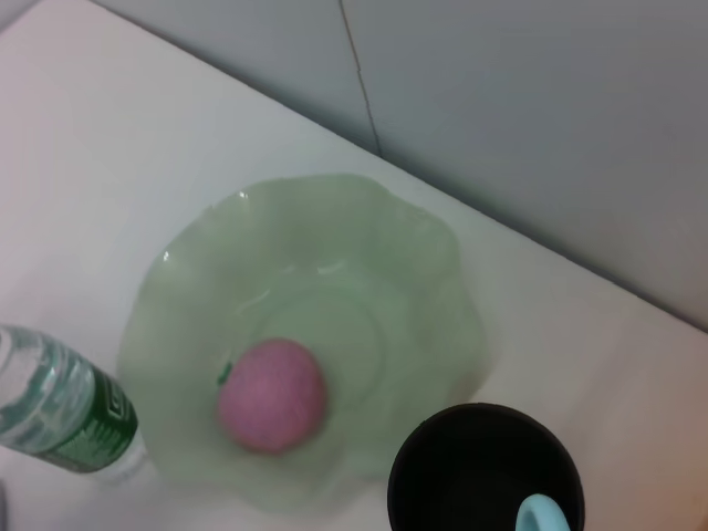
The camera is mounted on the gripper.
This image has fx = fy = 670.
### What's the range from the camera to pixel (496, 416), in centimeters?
30.7 cm

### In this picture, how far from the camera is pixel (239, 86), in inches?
22.9 in

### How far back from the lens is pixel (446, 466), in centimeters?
38.3 cm

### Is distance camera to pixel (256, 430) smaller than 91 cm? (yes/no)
yes

